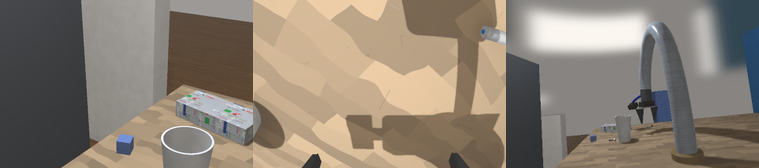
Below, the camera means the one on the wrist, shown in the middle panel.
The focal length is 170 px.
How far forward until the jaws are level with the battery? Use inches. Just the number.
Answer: 1.6
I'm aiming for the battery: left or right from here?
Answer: right
